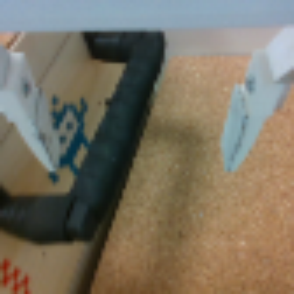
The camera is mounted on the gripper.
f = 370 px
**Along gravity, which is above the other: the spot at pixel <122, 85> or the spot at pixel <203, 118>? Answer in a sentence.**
The spot at pixel <122, 85> is higher.

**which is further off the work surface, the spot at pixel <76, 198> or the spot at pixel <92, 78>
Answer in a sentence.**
It's the spot at pixel <76, 198>.

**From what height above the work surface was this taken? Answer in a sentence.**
The camera is at 0.348 m.

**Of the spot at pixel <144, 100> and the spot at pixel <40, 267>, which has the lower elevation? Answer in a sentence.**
The spot at pixel <40, 267> is lower.

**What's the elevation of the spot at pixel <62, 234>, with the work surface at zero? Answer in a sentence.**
It's 0.148 m up.

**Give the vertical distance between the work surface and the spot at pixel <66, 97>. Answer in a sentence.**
Its height is 0.139 m.

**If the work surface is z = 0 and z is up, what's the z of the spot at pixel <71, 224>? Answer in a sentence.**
It's 0.151 m up.

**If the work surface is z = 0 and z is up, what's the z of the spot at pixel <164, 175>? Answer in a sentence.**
Its height is 0.000 m.

